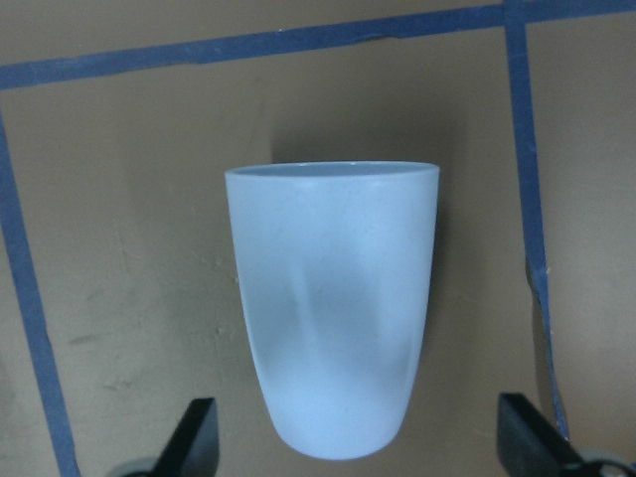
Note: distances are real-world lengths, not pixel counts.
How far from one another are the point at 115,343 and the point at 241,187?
0.11 meters

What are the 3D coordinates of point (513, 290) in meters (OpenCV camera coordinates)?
(0.095, 0.025, 0.225)

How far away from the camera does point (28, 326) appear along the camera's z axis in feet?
0.69

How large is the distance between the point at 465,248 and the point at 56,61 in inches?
7.91

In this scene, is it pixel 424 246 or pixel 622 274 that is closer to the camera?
pixel 424 246

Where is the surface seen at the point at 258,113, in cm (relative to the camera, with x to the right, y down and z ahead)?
(-2.7, -5.6, 20.6)

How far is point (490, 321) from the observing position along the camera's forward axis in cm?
22.6

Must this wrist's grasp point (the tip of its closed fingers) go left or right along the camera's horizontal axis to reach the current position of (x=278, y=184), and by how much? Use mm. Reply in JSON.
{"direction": "left", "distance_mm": 25}

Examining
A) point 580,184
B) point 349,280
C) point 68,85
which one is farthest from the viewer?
point 580,184

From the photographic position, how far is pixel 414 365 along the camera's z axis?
0.18 meters

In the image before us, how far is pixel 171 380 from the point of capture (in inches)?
8.56

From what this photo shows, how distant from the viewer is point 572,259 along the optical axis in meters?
0.23

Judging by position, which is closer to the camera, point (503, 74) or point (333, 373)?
point (333, 373)

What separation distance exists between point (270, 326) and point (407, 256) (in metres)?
0.05

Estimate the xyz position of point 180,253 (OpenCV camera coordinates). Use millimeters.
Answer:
(-63, 6, 211)

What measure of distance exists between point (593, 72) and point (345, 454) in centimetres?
20.3

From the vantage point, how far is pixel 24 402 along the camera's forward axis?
21.3cm

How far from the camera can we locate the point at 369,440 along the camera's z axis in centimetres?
16.7

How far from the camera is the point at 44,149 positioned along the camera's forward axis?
200 millimetres

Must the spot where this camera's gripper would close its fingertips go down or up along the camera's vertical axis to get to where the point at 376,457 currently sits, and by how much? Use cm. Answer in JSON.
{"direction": "down", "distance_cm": 5.1}

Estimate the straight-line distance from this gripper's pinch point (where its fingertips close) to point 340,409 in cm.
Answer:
0.5

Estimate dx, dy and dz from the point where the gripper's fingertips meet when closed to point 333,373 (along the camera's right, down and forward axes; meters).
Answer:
(-0.007, -0.013, -0.005)

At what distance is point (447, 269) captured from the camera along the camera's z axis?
221 millimetres

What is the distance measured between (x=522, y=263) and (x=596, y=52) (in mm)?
104

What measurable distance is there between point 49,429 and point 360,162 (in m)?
0.19

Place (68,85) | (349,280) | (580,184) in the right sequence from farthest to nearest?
(580,184) → (68,85) → (349,280)

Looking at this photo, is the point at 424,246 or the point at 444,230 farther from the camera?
the point at 444,230
